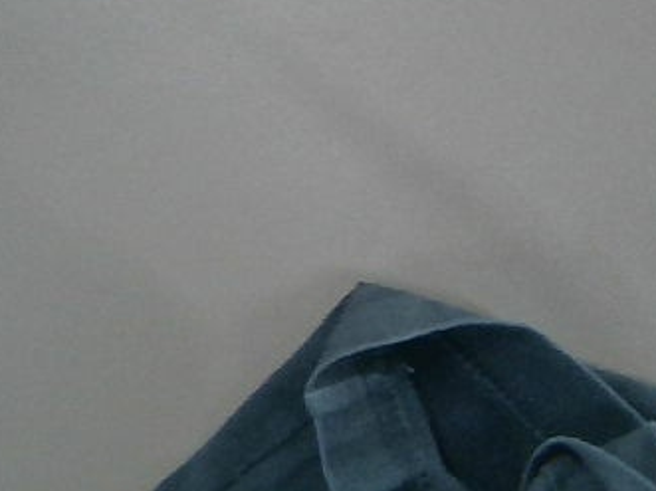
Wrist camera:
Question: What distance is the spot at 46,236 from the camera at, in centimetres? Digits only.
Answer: 25.9

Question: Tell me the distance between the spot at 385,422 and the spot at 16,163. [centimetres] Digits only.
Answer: 12.6

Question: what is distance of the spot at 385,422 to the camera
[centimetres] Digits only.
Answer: 23.5

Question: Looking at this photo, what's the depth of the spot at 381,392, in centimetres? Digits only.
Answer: 23.7

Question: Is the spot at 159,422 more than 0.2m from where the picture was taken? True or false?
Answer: true

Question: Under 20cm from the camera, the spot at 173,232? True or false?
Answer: false

